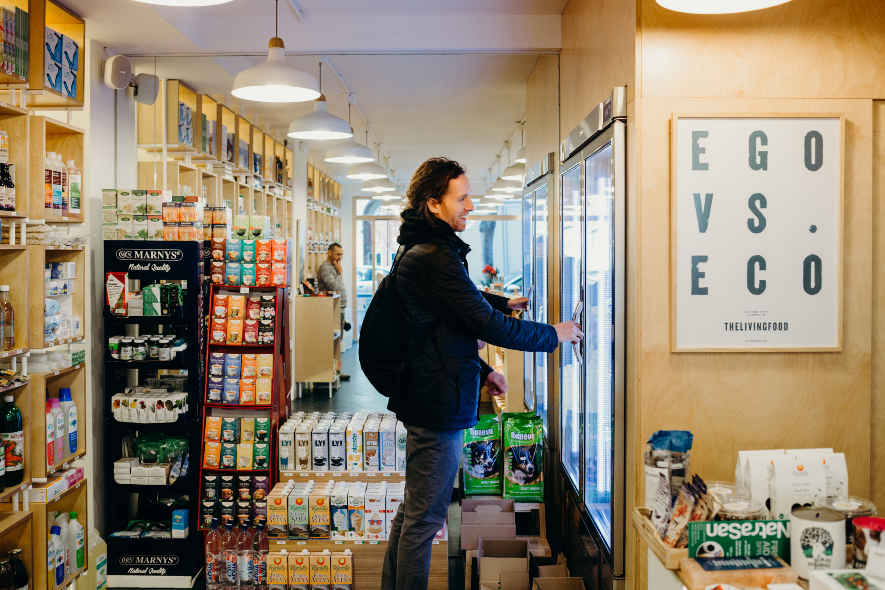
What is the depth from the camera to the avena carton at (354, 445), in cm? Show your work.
Edge pixels: (355, 419), (354, 471)
Real size across the line of sight ≈ 29.3 cm
Size in the image = √((355 - 354)² + (471 - 419)²) = 52 px
Focal length ≈ 650 px
Depth = focal length × real size / size in the image = 650 × 29.3 / 52 = 366.2 cm
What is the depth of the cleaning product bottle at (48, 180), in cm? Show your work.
Edge pixels: (47, 152), (50, 208)
Real size across the line of sight ≈ 25.8 cm
Size in the image = √((50 - 47)² + (208 - 152)²) = 56 px
Depth = focal length × real size / size in the image = 650 × 25.8 / 56 = 299.5 cm
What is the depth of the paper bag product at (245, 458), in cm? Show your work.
Edge pixels: (245, 442), (244, 469)
Real size across the line of sight ≈ 15.4 cm
Size in the image = √((245 - 244)² + (469 - 442)²) = 27 px
Depth = focal length × real size / size in the image = 650 × 15.4 / 27 = 370.7 cm
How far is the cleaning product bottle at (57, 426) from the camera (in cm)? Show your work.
Edge pixels: (54, 398), (61, 461)
Real size across the line of sight ≈ 30.3 cm
Size in the image = √((61 - 54)² + (461 - 398)²) = 63 px
Depth = focal length × real size / size in the image = 650 × 30.3 / 63 = 312.6 cm
